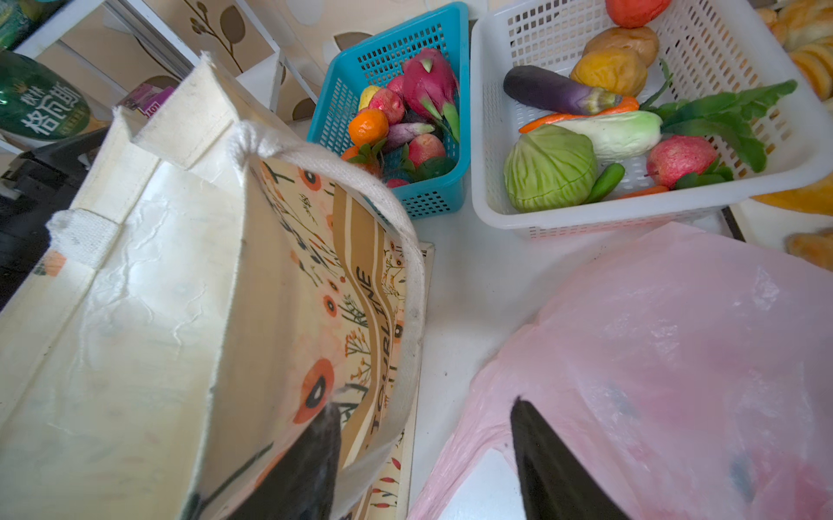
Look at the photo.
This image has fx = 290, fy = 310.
> Would the thick woven handle take up more of the picture if it were relocated to the toy fruit at (368, 125)'s position?
no
> Which way should the thick woven handle slide to reach the nearer side edge of the photo, right or left?
left
